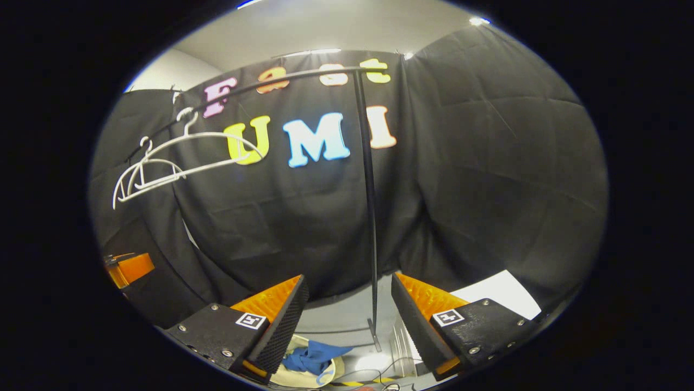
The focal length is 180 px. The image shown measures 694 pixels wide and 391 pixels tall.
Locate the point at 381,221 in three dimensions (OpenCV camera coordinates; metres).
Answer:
(0.220, 0.190, 1.083)

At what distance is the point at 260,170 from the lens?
0.90 meters

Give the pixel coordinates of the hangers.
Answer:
(173, 157)

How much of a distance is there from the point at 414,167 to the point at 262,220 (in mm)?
961

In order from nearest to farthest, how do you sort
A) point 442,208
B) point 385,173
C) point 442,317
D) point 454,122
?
point 442,317 → point 454,122 → point 442,208 → point 385,173

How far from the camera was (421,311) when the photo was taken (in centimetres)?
7.8

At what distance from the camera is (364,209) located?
100.8 cm

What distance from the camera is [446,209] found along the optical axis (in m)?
0.76

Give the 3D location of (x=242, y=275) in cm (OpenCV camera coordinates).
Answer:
(-71.0, 61.1, 90.9)

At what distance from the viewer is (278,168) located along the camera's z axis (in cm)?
91.2

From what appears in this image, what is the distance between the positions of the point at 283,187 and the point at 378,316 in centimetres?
112.5

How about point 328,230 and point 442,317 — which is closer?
point 442,317

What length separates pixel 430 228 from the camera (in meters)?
1.03

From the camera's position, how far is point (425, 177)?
2.931 feet

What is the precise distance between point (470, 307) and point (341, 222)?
959mm

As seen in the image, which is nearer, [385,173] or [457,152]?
[457,152]

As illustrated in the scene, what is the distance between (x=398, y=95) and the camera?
90.3cm

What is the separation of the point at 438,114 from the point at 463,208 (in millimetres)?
538
